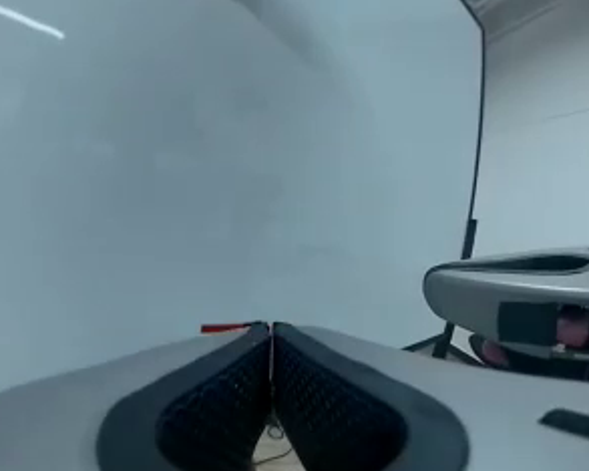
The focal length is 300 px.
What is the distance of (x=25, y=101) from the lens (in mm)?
187

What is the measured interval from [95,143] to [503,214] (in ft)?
8.296

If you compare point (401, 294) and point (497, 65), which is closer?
point (401, 294)

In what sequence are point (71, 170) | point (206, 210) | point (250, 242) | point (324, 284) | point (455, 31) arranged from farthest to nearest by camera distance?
1. point (455, 31)
2. point (324, 284)
3. point (250, 242)
4. point (206, 210)
5. point (71, 170)

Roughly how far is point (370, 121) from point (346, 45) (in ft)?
0.415

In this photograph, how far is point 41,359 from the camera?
247 mm

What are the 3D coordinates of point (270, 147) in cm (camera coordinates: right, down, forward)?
(-2.8, -10.6, 35.6)

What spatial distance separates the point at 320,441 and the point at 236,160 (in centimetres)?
29.3

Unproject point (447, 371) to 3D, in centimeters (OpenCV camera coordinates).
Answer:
(4.0, 3.7, 7.7)

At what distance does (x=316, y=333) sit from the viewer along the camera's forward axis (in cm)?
10.7

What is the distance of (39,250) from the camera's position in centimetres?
22.7

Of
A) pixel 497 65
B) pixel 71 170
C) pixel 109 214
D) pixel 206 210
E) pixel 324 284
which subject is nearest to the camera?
pixel 71 170

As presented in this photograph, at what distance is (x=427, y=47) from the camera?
0.533 metres

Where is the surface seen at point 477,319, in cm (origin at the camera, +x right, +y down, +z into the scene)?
(8.7, 4.2, 13.8)

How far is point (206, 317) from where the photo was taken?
0.354m

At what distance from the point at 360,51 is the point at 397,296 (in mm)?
461

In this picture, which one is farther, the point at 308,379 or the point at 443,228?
the point at 443,228

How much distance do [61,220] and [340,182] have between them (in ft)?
1.173

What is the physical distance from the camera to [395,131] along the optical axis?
1.654ft

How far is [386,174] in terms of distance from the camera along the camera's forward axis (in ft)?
1.670

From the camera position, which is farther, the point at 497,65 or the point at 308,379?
the point at 497,65

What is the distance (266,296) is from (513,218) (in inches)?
88.86

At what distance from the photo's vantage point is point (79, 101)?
0.711 feet
